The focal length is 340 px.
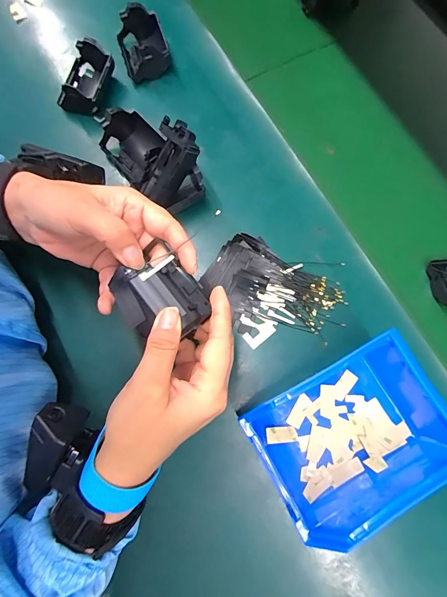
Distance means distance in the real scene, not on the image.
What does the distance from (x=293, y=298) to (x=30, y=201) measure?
9.16 inches

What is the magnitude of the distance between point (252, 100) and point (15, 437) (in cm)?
40.2

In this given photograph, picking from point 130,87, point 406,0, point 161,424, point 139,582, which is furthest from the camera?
point 406,0

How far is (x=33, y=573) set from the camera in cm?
22.7

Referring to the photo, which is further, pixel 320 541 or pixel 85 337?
pixel 85 337

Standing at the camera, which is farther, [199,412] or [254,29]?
[254,29]

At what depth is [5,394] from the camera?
0.253 meters

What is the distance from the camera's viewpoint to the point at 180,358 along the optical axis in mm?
264

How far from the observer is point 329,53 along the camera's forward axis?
431mm

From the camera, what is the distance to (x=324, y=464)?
295 mm

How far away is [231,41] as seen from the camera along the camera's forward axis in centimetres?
44.4

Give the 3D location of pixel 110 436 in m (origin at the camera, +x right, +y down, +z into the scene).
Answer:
(-0.065, 0.080, 0.201)

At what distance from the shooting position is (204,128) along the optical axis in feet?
1.310

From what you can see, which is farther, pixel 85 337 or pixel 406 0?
pixel 406 0

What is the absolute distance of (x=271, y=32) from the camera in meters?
0.444

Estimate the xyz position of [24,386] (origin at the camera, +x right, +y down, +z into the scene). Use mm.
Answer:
(-153, 68, 269)

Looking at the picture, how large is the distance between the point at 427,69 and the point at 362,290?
35.8 centimetres

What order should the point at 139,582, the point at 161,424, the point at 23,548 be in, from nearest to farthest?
the point at 161,424 < the point at 23,548 < the point at 139,582

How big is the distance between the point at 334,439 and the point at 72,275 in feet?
0.995

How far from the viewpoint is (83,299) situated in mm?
361

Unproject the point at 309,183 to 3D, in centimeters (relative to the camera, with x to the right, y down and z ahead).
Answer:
(9.5, -12.5, 36.7)

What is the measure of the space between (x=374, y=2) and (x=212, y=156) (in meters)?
0.358

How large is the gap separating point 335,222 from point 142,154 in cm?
22.3
